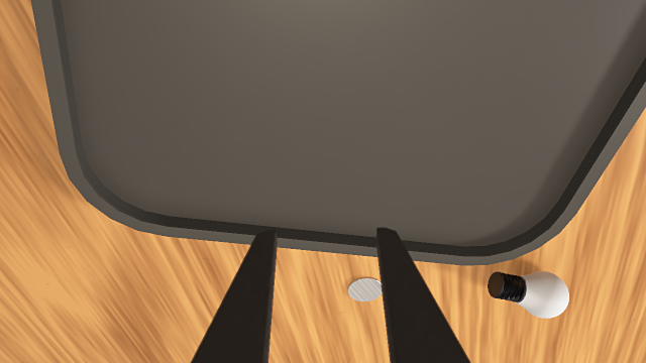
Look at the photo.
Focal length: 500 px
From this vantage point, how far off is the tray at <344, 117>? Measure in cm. 24.6 centimetres
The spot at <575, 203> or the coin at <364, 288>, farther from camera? The coin at <364, 288>
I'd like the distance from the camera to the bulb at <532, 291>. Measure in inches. 12.0 inches
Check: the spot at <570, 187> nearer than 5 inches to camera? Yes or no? No
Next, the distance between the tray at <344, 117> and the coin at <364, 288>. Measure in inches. 5.3 inches
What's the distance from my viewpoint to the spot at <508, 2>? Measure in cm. 21.3 centimetres
